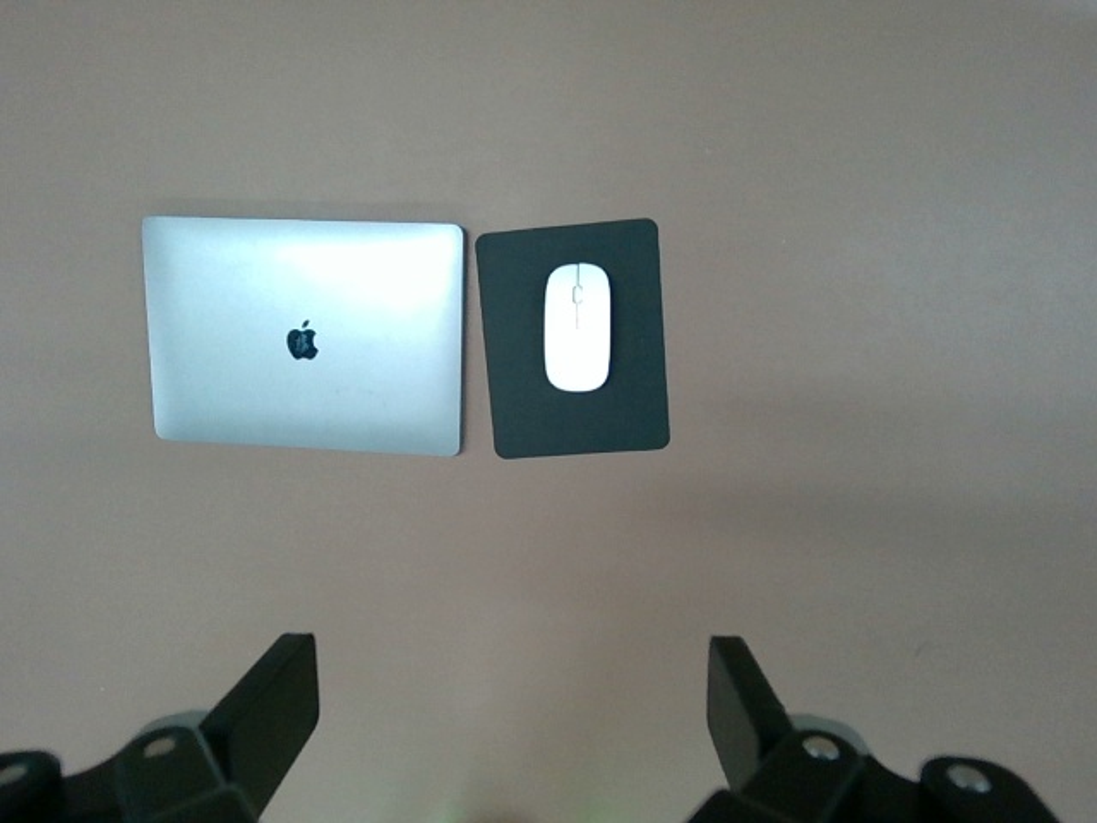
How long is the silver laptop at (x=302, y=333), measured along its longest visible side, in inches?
12.0 inches
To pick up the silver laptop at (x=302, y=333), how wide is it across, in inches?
8.3 inches
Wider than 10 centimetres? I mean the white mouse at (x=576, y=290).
No
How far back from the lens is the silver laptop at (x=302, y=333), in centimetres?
62.1 centimetres
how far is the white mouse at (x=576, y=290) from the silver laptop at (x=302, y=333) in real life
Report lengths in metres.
0.260 metres
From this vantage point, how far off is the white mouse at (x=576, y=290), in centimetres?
58.6 centimetres
